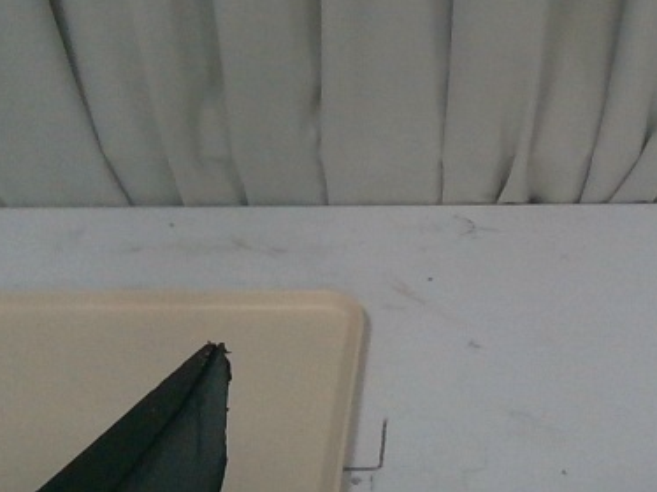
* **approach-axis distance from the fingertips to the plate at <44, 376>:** 251 millimeters
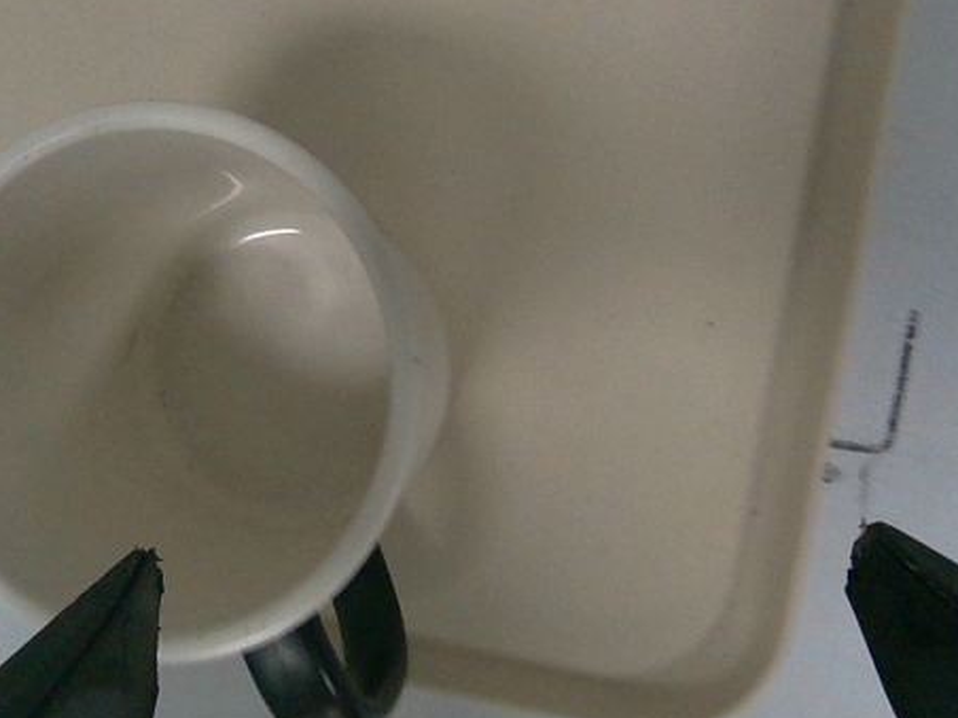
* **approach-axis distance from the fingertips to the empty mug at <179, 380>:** 123 millimeters
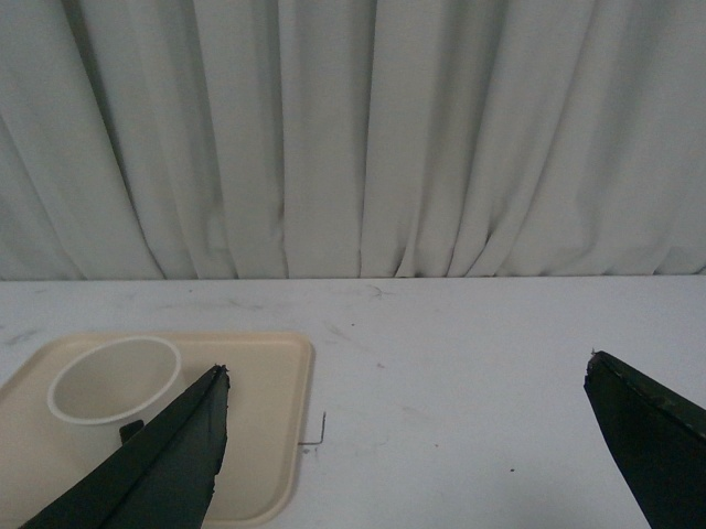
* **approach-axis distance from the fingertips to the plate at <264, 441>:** 184 millimeters
